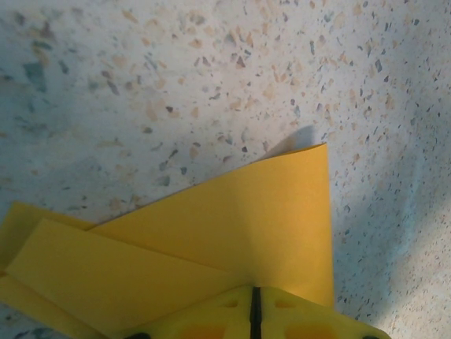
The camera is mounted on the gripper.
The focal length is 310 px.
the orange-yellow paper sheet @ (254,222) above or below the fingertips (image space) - Above.
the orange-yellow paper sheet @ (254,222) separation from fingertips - 27 mm.
